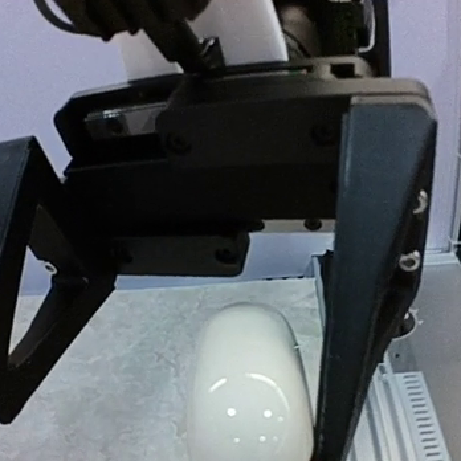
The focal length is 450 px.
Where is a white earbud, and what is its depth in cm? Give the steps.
Pixel: (248, 400)
Endpoints: (188, 434), (313, 434)
Apparent size = 313 - 188 = 125 px
Physical size ≈ 2.0 cm
Depth = focal length * physical size / apparent size = 450 * 2.0 / 125 = 7.2 cm
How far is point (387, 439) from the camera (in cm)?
49.7
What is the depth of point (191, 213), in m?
0.147
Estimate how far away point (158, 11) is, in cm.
8.9
